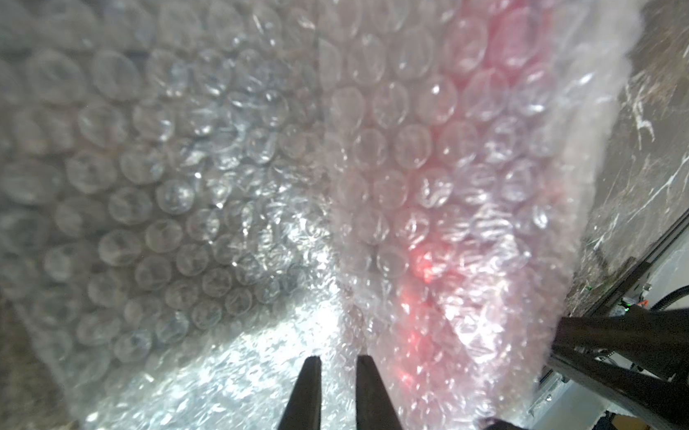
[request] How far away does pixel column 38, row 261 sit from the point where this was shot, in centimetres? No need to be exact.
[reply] 7 centimetres from the camera.
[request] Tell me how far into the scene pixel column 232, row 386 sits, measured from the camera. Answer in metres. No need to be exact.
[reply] 0.11 metres from the camera.
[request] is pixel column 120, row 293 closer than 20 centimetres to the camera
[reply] Yes
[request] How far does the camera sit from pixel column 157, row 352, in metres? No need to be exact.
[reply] Close to 0.09 metres.
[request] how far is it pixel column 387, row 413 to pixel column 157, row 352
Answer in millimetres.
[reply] About 74 millimetres apart.
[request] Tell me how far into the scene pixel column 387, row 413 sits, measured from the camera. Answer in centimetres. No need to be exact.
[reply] Depth: 7 centimetres.
